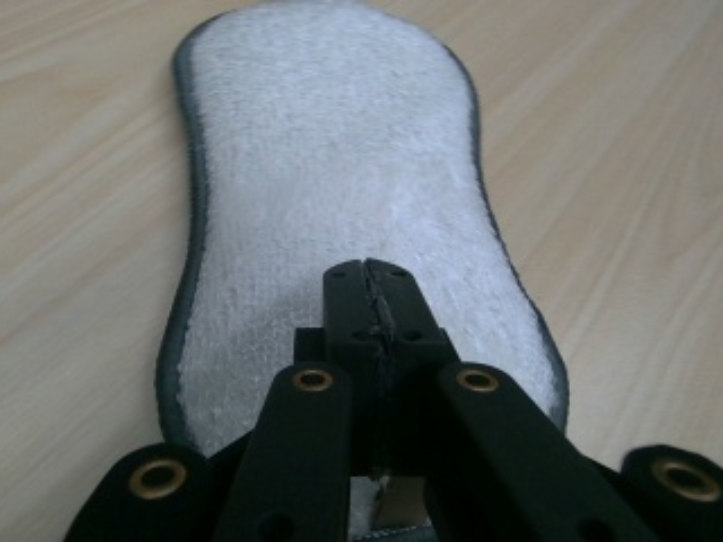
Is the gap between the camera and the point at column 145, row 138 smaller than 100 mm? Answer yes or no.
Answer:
No.
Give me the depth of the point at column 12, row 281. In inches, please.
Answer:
5 in.
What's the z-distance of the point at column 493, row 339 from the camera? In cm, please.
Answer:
13 cm.
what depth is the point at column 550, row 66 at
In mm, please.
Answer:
208 mm.
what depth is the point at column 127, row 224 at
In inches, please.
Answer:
5 in.
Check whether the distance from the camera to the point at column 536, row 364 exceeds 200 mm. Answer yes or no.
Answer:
No.
